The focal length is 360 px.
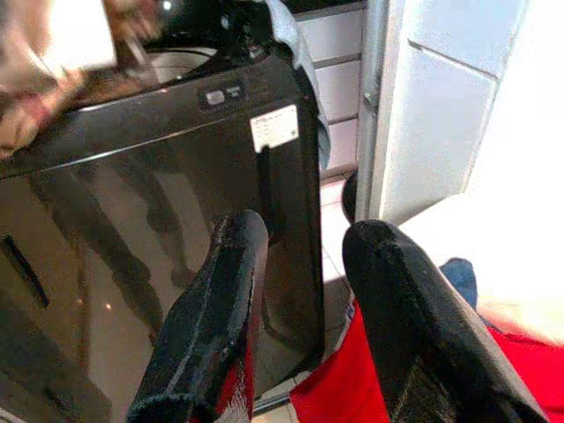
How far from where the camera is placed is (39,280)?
1.463ft

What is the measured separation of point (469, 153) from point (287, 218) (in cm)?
27.4

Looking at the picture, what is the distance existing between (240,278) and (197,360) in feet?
0.06

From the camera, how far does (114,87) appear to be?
0.36 m

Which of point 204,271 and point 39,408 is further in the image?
point 39,408

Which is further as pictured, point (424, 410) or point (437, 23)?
point (437, 23)

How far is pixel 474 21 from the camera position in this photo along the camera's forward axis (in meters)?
0.28

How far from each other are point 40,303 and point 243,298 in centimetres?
52.0

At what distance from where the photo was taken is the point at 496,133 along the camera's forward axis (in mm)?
290

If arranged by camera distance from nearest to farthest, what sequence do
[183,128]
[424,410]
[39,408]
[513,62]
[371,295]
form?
[424,410] < [371,295] < [513,62] < [183,128] < [39,408]

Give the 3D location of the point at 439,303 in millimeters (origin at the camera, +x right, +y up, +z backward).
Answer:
(28, -17, -64)

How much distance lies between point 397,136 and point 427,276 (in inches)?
15.11

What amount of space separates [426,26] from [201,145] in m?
0.26

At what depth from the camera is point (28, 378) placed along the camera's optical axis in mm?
552

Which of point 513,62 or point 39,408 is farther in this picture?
point 39,408

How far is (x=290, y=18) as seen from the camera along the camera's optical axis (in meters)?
0.43

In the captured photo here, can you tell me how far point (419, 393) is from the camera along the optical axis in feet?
0.20

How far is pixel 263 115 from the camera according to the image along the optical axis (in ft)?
1.39

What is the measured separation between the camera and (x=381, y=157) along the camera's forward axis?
461 millimetres

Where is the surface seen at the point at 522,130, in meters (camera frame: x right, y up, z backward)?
(0.191, 0.060, -0.281)

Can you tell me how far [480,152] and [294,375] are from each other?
70.8 centimetres

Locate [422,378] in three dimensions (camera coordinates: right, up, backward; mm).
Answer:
(24, -29, -61)

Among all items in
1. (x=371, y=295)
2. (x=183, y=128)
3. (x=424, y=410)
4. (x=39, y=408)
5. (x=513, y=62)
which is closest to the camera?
(x=424, y=410)
